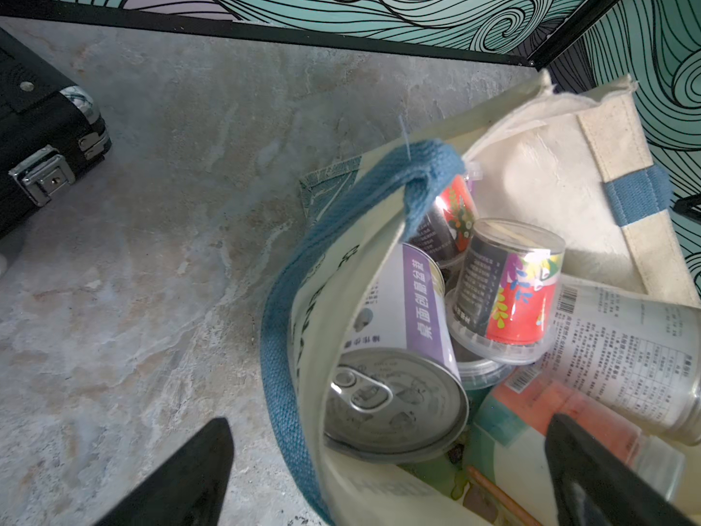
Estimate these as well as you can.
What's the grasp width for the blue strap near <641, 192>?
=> I'd say 4 cm.
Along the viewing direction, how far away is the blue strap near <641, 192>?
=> Roughly 25 cm from the viewpoint.
